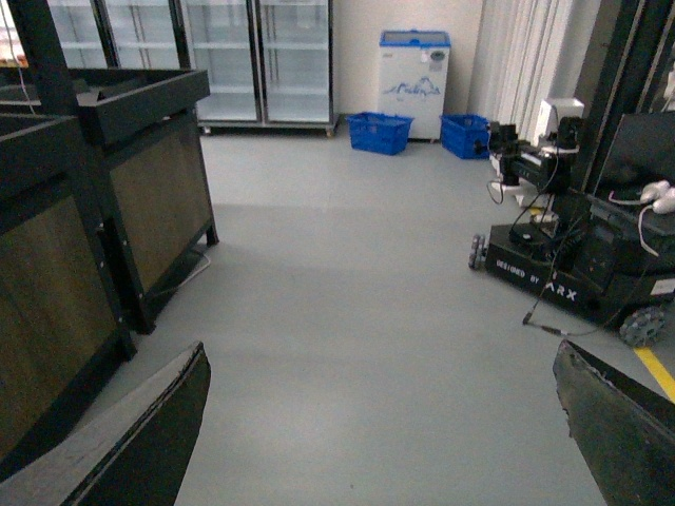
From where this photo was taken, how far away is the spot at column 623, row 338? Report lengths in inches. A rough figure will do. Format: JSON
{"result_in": 52}
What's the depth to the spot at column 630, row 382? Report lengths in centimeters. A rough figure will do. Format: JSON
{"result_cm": 8}
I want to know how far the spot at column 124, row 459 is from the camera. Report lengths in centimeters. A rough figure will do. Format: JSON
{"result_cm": 7}
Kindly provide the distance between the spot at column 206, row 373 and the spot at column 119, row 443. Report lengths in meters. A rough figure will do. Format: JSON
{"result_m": 0.03}
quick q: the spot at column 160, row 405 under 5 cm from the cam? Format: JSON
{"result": false}
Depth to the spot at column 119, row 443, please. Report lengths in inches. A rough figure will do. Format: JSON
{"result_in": 3}
